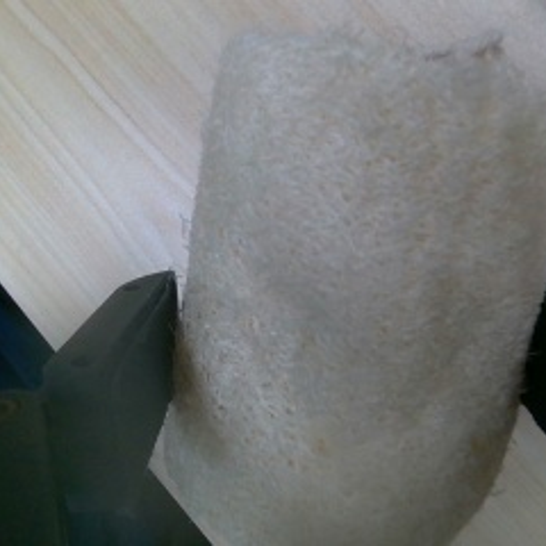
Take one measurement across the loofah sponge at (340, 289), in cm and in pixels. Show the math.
Physical size ≈ 5.5 cm
Endpoints: (189, 270), (536, 314)
Size in the image = √((536 - 189)² + (314 - 270)²) = 350 px
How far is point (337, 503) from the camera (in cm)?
7.4
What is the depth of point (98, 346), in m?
0.072
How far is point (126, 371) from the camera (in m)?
0.072
